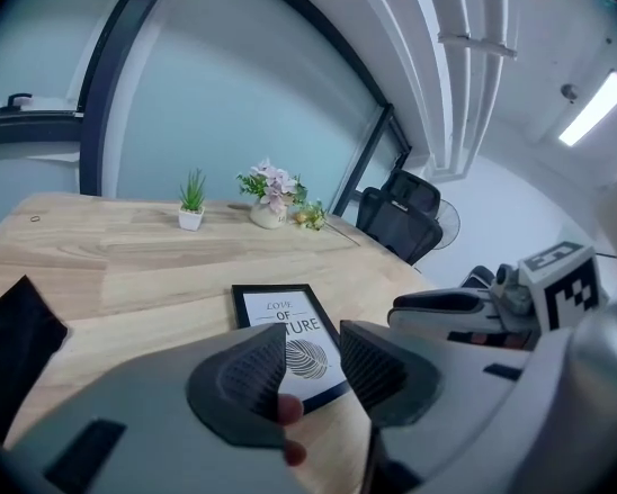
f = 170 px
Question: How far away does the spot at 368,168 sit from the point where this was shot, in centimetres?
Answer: It's roughly 153.0 centimetres from the lens.

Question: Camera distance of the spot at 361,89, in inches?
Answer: It's about 36.7 inches away.

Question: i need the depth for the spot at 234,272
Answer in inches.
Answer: That's 11.8 inches.

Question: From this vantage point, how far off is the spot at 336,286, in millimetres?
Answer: It's 401 millimetres away.

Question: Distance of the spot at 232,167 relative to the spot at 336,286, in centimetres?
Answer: Roughly 79.7 centimetres.

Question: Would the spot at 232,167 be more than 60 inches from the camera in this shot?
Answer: No.

